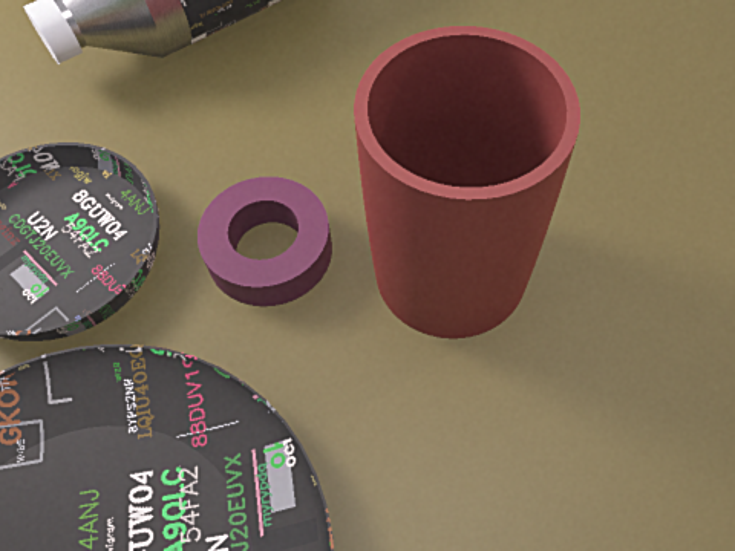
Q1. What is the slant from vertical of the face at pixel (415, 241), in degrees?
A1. 1

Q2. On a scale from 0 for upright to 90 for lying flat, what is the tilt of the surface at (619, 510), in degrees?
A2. 90

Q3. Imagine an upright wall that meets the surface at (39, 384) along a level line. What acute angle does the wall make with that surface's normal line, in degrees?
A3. 23

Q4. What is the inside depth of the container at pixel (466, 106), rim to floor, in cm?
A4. 11

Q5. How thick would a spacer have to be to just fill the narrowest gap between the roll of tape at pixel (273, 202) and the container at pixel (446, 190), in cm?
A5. 2

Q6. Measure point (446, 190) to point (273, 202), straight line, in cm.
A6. 14

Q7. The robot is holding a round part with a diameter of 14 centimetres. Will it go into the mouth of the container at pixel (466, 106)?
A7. No.

